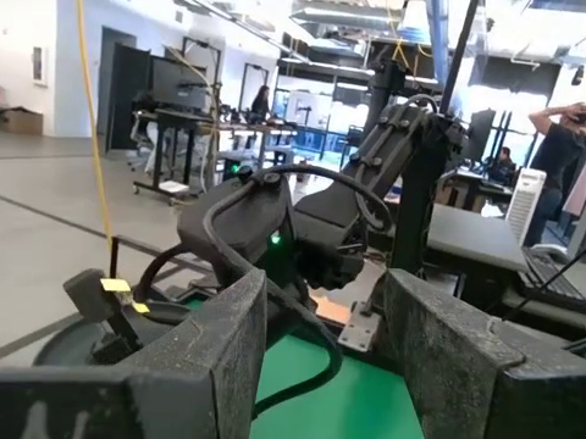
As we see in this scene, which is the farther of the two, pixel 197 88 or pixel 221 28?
pixel 221 28

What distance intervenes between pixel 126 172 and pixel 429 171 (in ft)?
15.366

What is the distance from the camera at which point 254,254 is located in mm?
249

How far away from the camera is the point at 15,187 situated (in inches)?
138.56

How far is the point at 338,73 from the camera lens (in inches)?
192.09

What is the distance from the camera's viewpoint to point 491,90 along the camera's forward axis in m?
4.717

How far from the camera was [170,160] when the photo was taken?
161.73 inches

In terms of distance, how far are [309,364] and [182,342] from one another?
0.577m

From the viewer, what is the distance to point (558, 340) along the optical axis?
0.796 metres

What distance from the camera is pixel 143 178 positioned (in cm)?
435.8

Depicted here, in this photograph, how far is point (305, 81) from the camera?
502.6 cm

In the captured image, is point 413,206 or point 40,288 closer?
point 413,206

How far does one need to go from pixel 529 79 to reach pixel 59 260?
16.755 ft

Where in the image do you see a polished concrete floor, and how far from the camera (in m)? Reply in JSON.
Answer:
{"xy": [6, 220], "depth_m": 2.848}

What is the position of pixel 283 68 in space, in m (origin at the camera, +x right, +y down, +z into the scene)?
(-0.119, -1.923, 5.056)

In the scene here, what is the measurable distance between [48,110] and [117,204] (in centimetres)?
278.2

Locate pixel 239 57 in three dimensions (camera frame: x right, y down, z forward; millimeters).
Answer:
(-695, -2109, 5160)

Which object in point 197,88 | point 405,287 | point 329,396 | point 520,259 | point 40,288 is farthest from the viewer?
point 197,88
